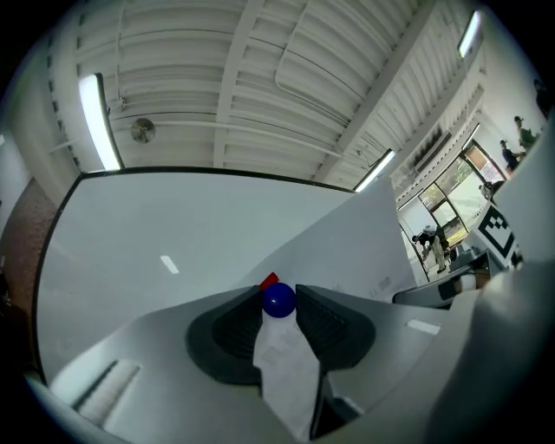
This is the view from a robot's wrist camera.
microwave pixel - Not visible.
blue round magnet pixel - 279,298
